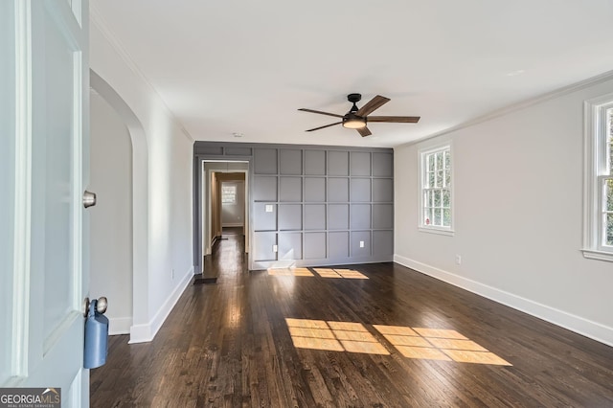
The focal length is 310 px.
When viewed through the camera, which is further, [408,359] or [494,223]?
[494,223]

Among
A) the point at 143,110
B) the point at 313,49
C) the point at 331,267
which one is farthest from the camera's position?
the point at 331,267

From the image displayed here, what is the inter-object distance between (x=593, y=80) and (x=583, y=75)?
0.17 metres

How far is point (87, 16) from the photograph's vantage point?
0.99m

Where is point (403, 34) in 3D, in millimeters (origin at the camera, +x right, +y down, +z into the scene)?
(642, -1122, 2045)

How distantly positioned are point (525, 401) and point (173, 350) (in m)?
2.61

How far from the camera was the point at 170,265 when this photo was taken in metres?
3.71

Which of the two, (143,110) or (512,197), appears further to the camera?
(512,197)

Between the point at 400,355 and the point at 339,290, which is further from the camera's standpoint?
the point at 339,290

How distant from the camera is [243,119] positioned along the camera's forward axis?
4.09 meters

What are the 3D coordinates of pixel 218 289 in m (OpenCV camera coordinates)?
(-1.27, 1.24, 4.48)

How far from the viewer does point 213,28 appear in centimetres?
197

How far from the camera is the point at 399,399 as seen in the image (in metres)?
1.99

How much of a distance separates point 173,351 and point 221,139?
3.69 metres

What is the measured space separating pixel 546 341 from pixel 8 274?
3.67m

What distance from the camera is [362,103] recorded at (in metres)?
3.43

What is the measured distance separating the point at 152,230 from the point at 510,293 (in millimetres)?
4062

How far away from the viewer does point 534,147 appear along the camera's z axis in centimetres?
338

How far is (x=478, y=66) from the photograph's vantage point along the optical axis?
8.32 feet

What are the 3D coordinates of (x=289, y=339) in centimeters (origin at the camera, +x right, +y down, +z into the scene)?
(-15, 125, 285)

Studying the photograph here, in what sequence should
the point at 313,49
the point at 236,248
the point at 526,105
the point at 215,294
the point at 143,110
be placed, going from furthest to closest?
the point at 236,248 > the point at 215,294 > the point at 526,105 > the point at 143,110 > the point at 313,49

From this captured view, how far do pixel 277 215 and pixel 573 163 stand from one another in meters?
4.32

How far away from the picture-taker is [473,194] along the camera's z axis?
14.0 feet
